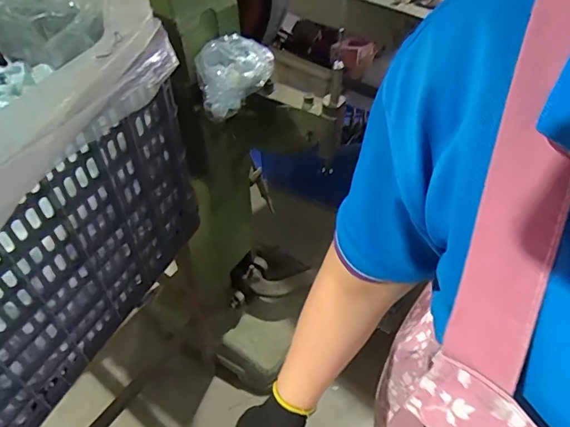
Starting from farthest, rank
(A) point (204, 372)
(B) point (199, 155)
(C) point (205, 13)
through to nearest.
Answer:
1. (A) point (204, 372)
2. (B) point (199, 155)
3. (C) point (205, 13)

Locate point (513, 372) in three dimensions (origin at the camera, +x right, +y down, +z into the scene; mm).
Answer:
(103, 71, 198)

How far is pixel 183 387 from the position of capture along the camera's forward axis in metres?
1.239

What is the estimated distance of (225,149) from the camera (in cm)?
104.7

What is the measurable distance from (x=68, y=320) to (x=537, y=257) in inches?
24.16

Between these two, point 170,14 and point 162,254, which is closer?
point 170,14

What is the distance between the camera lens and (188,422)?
50.14 inches

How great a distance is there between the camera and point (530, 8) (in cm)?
18.8

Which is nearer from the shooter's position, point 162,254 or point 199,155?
point 162,254

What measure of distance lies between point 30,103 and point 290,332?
1.098m

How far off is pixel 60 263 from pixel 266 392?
36.14 inches

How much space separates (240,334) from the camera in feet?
4.418

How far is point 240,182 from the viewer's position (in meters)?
1.217

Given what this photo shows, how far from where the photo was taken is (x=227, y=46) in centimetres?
80.9

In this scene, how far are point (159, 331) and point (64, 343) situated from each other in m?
0.712

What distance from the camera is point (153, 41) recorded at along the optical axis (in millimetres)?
584

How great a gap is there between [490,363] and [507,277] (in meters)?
0.042

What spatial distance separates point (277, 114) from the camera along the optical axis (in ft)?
2.630

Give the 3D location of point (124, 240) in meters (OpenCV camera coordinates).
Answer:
(-0.246, 0.041, 0.675)

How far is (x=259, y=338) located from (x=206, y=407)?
0.251 metres

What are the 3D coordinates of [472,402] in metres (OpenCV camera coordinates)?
(0.091, 0.091, 0.213)

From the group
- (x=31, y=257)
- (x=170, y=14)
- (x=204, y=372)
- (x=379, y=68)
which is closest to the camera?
(x=31, y=257)

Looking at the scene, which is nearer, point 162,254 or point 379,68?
point 162,254
